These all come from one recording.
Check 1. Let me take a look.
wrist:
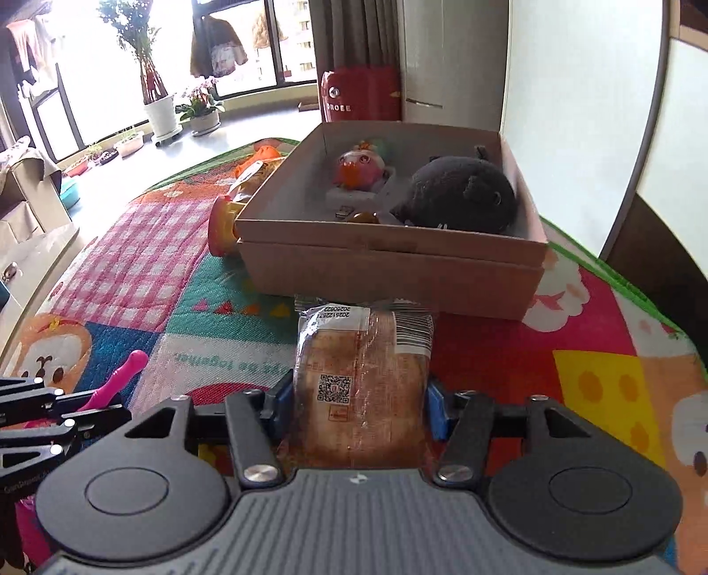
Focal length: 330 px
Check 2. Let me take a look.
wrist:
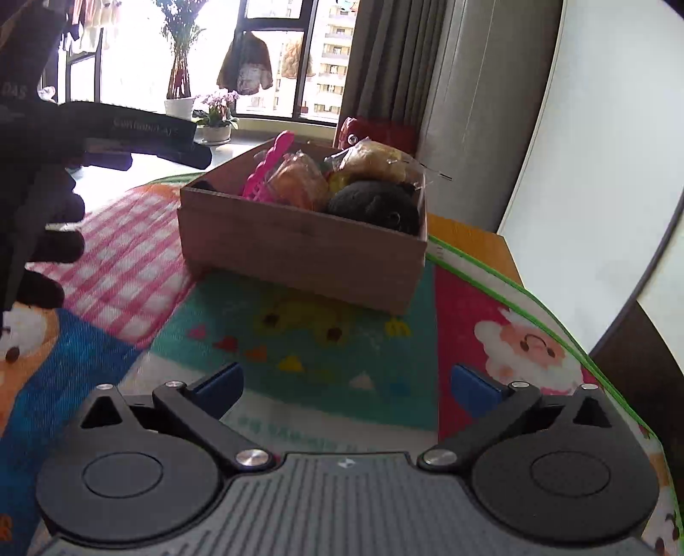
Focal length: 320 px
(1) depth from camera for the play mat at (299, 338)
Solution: 8.6 inches
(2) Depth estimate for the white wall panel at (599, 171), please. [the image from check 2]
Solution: 13.9 inches
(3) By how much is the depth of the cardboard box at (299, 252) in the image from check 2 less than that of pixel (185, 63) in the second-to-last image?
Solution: 77.2 inches
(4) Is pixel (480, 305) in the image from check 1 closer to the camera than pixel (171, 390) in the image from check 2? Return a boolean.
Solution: false
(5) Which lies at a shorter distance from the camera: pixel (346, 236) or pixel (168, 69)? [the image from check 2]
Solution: pixel (346, 236)
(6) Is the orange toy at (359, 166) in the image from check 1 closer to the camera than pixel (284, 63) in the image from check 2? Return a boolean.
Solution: true
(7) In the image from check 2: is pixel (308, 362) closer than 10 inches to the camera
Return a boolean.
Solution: true
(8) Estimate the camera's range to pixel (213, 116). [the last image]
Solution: 93.2 inches
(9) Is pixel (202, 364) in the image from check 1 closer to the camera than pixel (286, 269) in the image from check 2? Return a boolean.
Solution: true
